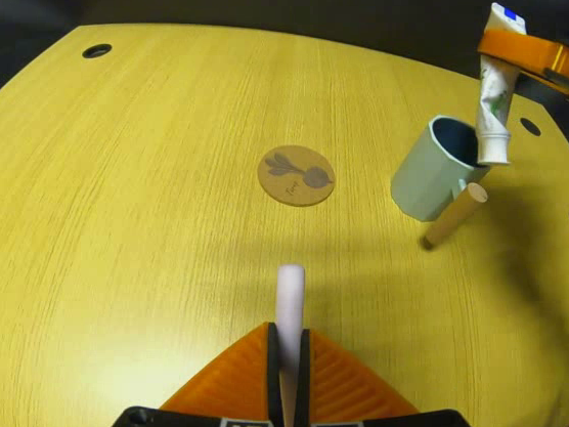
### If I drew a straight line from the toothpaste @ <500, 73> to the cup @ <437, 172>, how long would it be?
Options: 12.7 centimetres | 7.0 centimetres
12.7 centimetres

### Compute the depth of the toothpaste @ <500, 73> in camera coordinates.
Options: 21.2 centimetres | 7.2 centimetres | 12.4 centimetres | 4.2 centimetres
21.2 centimetres

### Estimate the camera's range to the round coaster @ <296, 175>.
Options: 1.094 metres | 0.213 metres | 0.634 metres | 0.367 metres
0.367 metres

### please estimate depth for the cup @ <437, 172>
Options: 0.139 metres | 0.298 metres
0.298 metres

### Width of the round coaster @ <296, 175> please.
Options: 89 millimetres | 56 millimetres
89 millimetres

